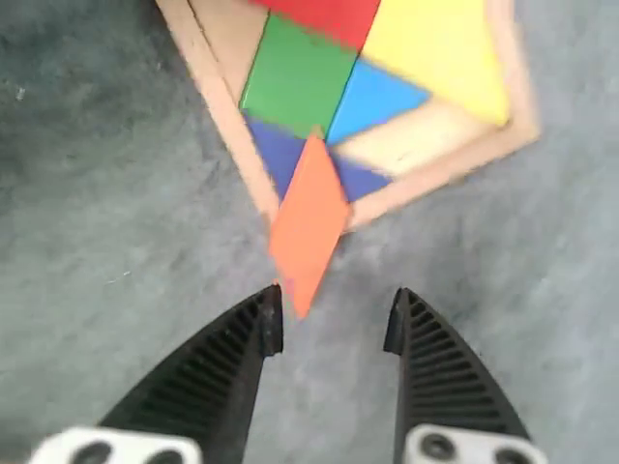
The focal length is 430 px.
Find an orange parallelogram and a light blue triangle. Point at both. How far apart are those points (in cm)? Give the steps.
Orange parallelogram: at (309, 217), depth ≈ 17.3 cm
Light blue triangle: at (382, 97), depth ≈ 17.6 cm
Offset across the image ≈ 5.7 cm
Depth offset = 17.6 - 17.3 = 0.3 cm
Distance = sqrt(offset across the image^2 + depth offset^2) = sqrt(5.7^2 + 0.3^2) = 5.7 cm
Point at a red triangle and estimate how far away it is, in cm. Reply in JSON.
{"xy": [323, 14], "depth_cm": 16.5}
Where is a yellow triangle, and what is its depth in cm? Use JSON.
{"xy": [435, 47], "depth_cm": 17.2}
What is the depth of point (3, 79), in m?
0.161
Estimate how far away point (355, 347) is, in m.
0.208
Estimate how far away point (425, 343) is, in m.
0.105
